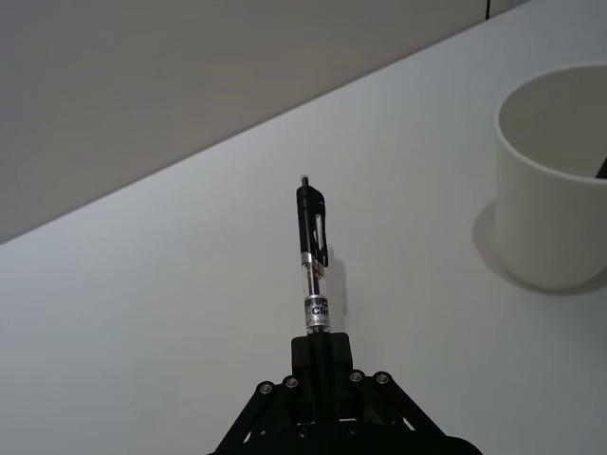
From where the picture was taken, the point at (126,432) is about 24.4 cm away.
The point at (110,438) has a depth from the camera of 24.5 cm.
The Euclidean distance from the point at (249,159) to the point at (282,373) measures 22.7 cm.
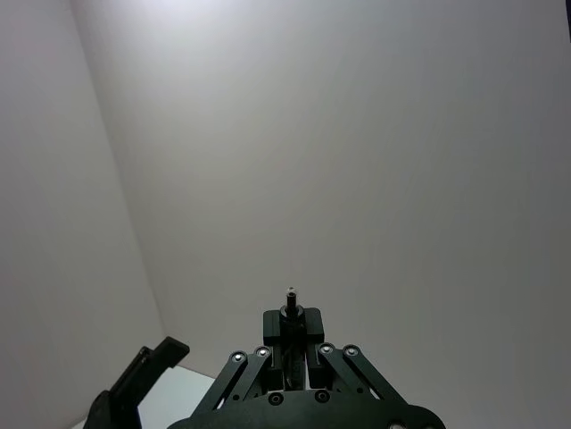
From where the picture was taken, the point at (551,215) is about 36.4 cm away.
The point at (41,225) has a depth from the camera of 76.7 cm.
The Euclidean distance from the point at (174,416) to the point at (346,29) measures 83.0 cm.
